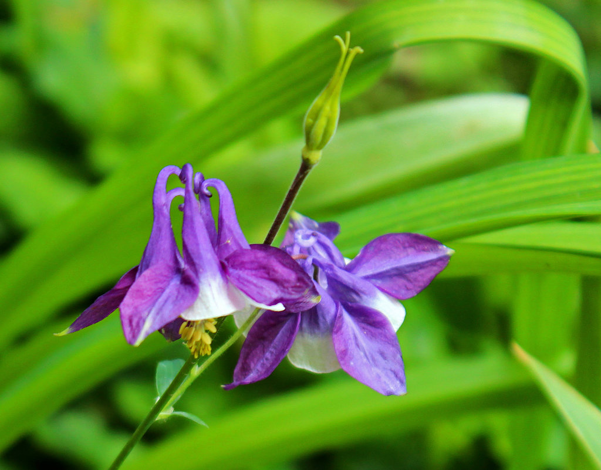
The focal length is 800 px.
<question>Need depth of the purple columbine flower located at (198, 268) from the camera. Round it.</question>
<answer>5in</answer>
